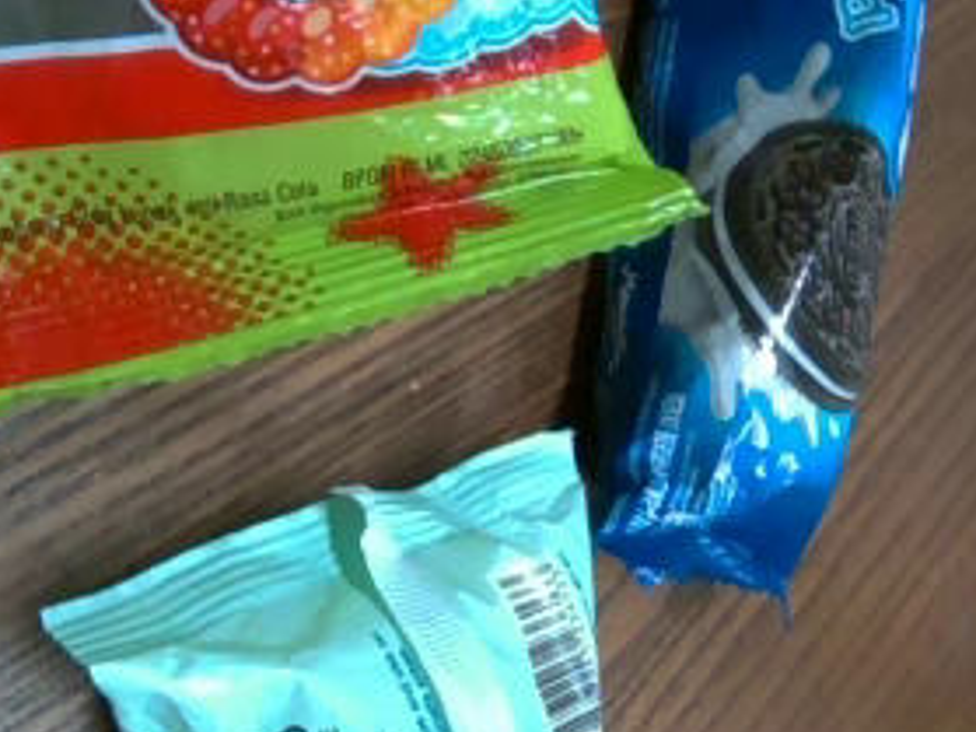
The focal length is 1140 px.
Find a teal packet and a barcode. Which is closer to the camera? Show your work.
Teal packet: pixel (341, 667), depth ≈ 12.9 cm
Barcode: pixel (536, 590), depth ≈ 15.7 cm
Depths: 12.9 < 15.7
Answer: teal packet
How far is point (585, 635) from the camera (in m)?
0.162
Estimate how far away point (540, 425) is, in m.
0.200
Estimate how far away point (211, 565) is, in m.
0.134
